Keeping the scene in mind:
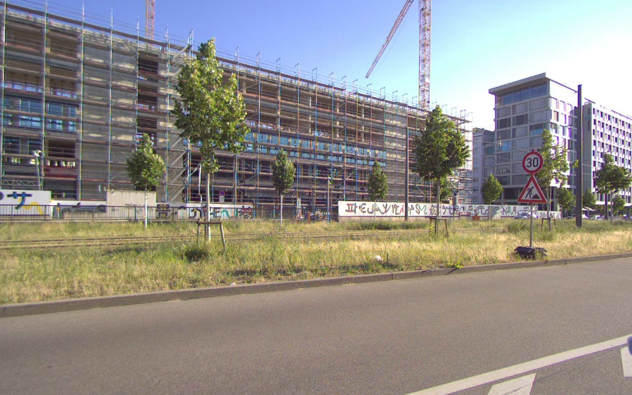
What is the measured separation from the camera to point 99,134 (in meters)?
38.1

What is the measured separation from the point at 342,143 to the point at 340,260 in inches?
1961

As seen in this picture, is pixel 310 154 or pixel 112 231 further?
pixel 310 154

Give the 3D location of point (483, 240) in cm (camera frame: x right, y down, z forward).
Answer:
(610, 150, 1247)

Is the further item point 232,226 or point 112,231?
point 232,226

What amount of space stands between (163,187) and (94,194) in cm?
707

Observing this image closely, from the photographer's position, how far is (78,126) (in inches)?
1460

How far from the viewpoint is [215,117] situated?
9860 millimetres

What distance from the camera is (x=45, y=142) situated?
116 ft

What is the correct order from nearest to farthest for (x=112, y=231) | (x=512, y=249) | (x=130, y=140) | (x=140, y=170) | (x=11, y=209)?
(x=512, y=249), (x=112, y=231), (x=140, y=170), (x=11, y=209), (x=130, y=140)

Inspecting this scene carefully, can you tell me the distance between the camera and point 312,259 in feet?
27.0

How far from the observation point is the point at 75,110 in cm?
3690

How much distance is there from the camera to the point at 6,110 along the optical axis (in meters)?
33.0

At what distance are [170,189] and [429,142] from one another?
118ft

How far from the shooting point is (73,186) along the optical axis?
119ft

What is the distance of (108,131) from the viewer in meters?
38.6

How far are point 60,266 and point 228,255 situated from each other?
11.3ft

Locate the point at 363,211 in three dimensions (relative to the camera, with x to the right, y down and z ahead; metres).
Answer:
(7.03, 2.05, 50.21)

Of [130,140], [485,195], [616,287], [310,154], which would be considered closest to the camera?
[616,287]

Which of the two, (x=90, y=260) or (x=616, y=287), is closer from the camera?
(x=616, y=287)

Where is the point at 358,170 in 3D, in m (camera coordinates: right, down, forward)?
(7.31, -4.44, 58.56)

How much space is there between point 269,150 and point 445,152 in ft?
122

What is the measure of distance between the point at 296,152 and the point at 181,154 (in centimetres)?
1613
